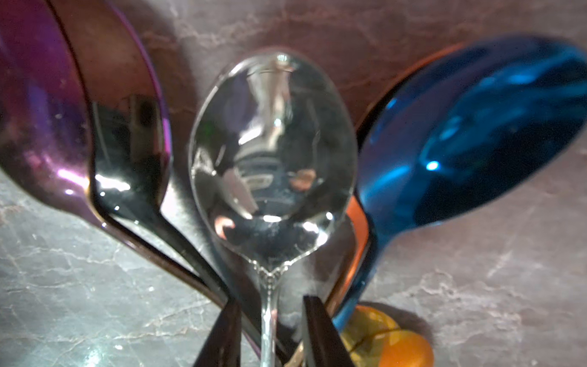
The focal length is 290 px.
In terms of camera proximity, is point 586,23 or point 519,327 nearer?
point 586,23

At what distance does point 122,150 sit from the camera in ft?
0.20

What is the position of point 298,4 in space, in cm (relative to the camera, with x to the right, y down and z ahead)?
(0.1, -3.9, 6.3)

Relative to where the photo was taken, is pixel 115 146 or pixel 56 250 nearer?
pixel 115 146

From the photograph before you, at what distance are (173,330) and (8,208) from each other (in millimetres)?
75

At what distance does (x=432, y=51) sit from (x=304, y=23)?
3.2 centimetres

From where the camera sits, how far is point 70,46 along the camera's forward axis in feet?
0.18

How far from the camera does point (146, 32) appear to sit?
6.5 cm

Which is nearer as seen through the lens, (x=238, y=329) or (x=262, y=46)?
(x=262, y=46)

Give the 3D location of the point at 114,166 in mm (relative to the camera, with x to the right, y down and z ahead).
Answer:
(-41, -4, 63)

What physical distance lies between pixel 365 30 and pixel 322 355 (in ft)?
0.24

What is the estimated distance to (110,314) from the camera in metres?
0.12

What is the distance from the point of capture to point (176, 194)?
89mm

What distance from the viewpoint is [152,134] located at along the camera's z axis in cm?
6.5

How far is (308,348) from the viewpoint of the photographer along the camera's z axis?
0.08m

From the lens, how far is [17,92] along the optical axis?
5.5 centimetres

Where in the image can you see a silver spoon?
(272, 149)

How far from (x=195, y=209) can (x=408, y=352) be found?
0.310 ft
